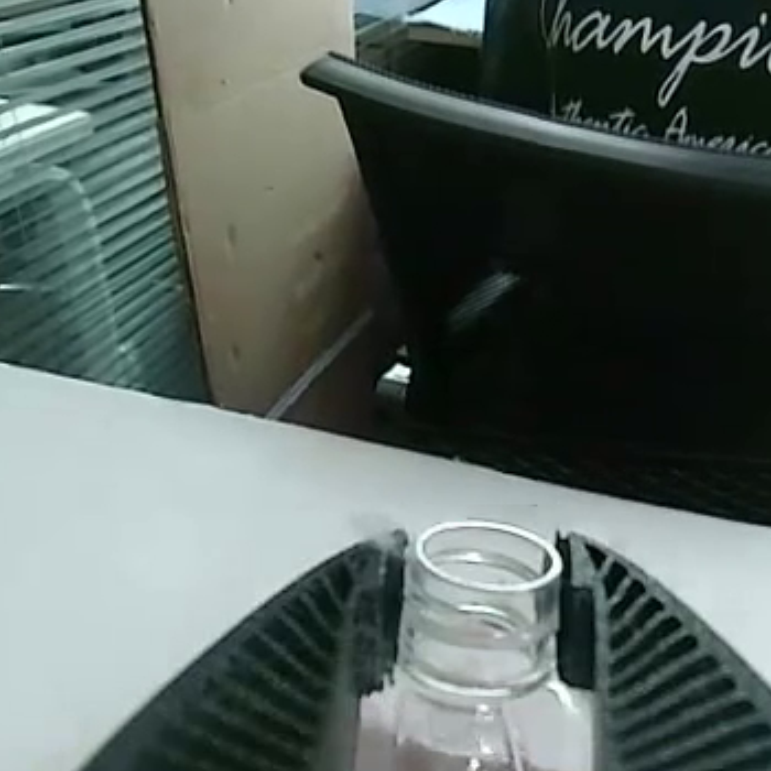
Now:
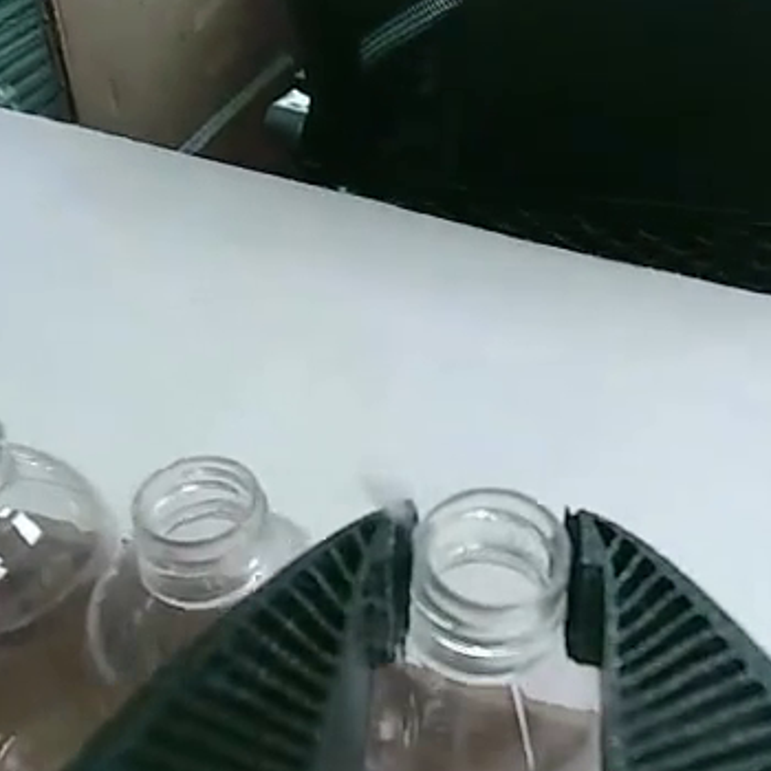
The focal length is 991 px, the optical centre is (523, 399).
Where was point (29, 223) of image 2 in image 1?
[238, 490]
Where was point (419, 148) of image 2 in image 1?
[493, 409]
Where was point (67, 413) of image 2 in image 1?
hidden
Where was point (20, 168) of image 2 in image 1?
[227, 450]
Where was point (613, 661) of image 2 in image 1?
on the gripper
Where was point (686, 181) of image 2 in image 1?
[697, 430]
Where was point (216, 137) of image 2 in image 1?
[312, 381]
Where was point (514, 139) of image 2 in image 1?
[565, 402]
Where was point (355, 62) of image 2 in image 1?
[445, 350]
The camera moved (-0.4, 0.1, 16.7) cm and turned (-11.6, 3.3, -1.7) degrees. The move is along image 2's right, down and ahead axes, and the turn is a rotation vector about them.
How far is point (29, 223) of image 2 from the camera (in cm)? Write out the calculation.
In image 1: (238, 490)
Lens distortion: small
Corrected for the turn = (238, 490) rotated by (11.6, -3.3, 1.7) degrees = (174, 279)
Shift in x = 174 - 29 = 145 px
Pixels from centre = 174 - 523 = -349 px
Depth = (focal length * move right - pixels from centre * move ahead) / shift = (991 * (-0.4) - (-349) * 16.7) / 145 = (-396.4 - (-5828.3)) / 145 = 5431.9 / 145 = 37.5 cm
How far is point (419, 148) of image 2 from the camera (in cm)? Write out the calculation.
In image 1: (493, 409)
Lens distortion: small
Corrected for the turn = (493, 409) rotated by (11.6, -3.3, 1.7) degrees = (437, 204)
Shift in y = 204 - 148 = 56 px
Pixels from centre = 204 - 399 = -195 px
Depth = (focal length * move down - pixels from centre * move ahead) / shift = (991 * 0.1 - (-195) * 16.7) / 56 = (99.1 - (-3256.5)) / 56 = 3355.6 / 56 = 59.9 cm
